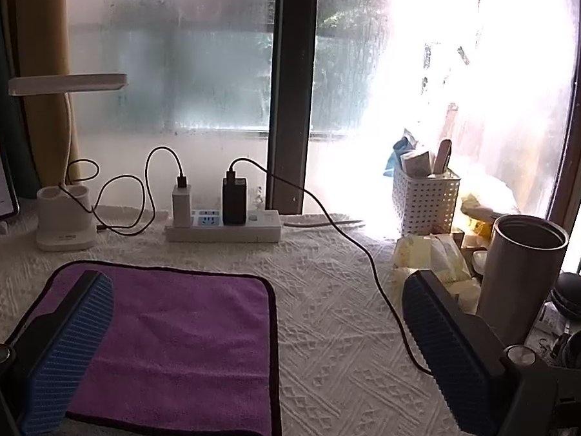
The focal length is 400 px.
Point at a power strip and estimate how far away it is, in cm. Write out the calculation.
Location: (261, 227)
Opposite edges: (164, 226), (281, 226)
Span in pixels = 281 - 164 = 117 px
Physical span ≈ 19.1 cm
Distance from the camera = focal length × physical span / span in pixels = 400 × 19.1 / 117 = 65.3 cm
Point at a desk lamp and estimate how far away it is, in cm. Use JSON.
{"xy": [68, 227], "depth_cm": 60.3}
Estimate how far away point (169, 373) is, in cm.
35.4
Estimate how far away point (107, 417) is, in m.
0.29
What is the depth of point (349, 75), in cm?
78.6
